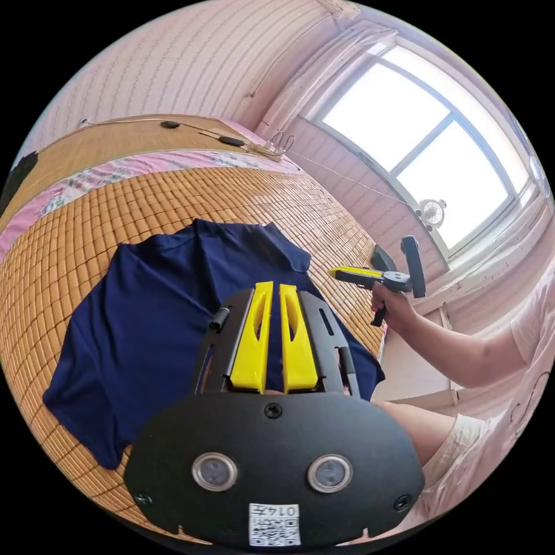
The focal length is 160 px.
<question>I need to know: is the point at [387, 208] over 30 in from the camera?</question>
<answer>Yes.</answer>
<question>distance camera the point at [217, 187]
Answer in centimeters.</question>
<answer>Roughly 39.0 cm.</answer>
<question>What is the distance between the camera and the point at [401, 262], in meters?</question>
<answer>Roughly 1.221 m.</answer>
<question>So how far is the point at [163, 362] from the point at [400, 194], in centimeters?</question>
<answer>Roughly 169.6 cm.</answer>
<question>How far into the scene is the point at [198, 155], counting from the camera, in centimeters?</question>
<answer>Roughly 43.5 cm.</answer>
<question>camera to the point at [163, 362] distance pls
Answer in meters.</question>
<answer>Roughly 0.160 m.</answer>
